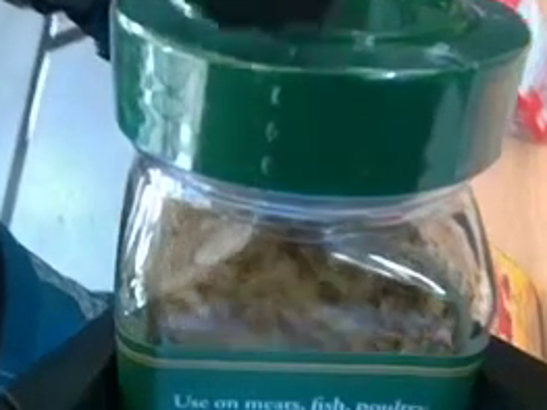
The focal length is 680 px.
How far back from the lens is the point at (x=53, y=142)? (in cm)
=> Approximately 222.7 centimetres.
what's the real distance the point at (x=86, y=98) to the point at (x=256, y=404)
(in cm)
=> Approximately 224.9 centimetres.
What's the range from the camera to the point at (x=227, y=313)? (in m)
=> Approximately 0.070 metres.
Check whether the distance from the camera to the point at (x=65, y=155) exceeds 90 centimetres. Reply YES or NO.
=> YES.
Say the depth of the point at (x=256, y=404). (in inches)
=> Approximately 2.9 inches.
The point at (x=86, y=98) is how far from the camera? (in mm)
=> Approximately 2203 millimetres.
